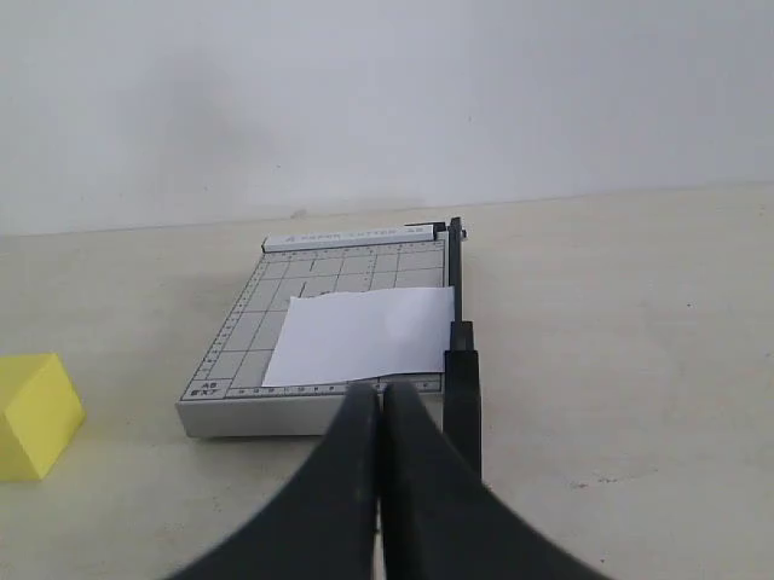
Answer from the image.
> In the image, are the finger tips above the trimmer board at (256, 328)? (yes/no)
No.
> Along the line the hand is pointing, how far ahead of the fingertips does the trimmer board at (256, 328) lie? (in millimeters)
Approx. 312 mm.
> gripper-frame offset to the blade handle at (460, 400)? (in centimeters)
It's 4.3 cm right, 10.3 cm down and 17.0 cm forward in the gripper's frame.
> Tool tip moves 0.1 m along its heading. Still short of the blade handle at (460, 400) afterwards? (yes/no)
yes
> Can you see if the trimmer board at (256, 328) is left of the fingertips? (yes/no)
yes
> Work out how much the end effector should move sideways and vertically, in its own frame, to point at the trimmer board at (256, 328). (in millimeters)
Go 91 mm left and 130 mm down.
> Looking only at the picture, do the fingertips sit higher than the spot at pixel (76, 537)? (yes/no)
Yes.
